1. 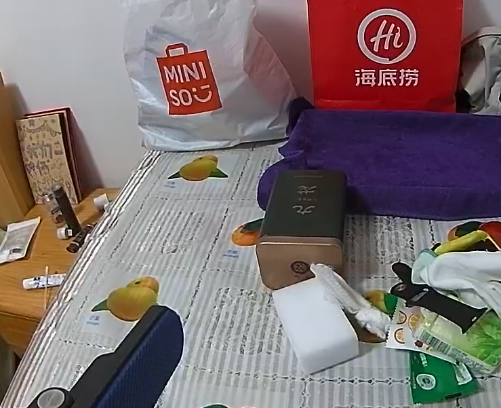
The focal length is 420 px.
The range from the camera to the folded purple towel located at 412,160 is 54.2 cm.
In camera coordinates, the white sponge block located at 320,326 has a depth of 32.4 cm.
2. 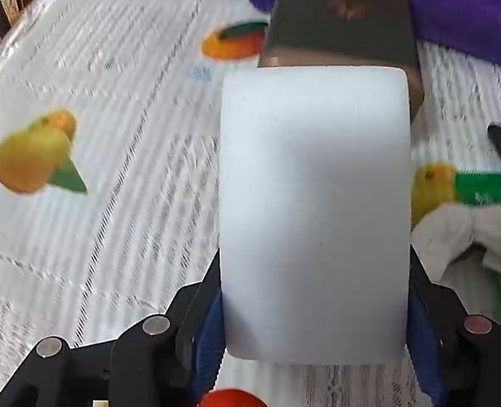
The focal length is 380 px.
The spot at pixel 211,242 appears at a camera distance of 18.3 cm.
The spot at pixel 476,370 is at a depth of 6.0 cm.
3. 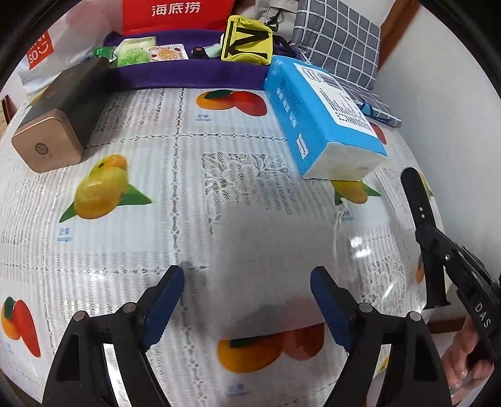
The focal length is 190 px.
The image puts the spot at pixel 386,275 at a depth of 15.4 cm.
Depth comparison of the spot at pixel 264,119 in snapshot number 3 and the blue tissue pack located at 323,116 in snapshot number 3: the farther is the spot at pixel 264,119 in snapshot number 3.
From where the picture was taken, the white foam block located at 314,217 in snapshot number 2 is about 9.2 cm away.
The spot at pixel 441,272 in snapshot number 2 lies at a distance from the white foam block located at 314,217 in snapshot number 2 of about 11.2 cm.
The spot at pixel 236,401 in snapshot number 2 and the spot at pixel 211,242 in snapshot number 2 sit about 7.7 cm from each other.
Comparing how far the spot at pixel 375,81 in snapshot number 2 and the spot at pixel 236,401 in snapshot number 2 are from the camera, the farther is the spot at pixel 236,401 in snapshot number 2.
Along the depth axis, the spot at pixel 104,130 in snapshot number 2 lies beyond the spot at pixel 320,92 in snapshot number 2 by 12.2 cm.
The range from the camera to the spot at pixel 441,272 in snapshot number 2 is 16.7 cm.
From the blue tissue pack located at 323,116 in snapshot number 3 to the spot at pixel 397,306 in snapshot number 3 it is 20.5 cm.
